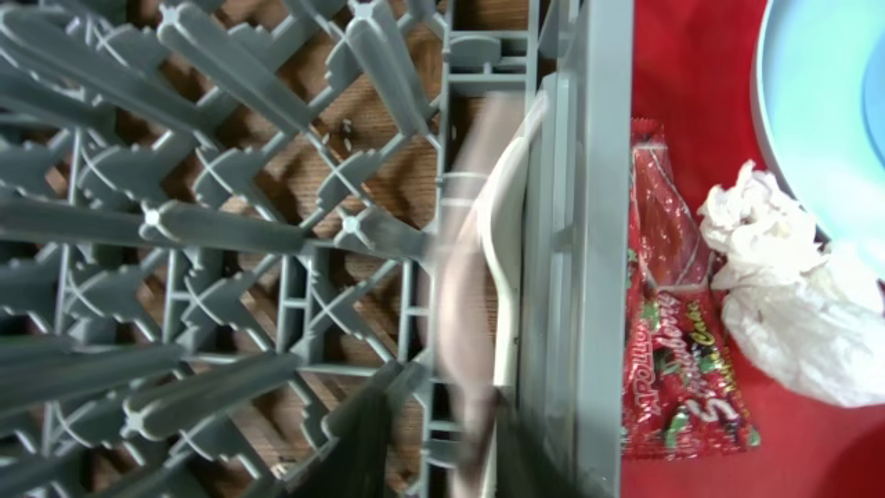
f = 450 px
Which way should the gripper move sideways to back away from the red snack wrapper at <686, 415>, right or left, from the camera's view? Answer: left
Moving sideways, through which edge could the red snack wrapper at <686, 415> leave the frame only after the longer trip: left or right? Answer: left
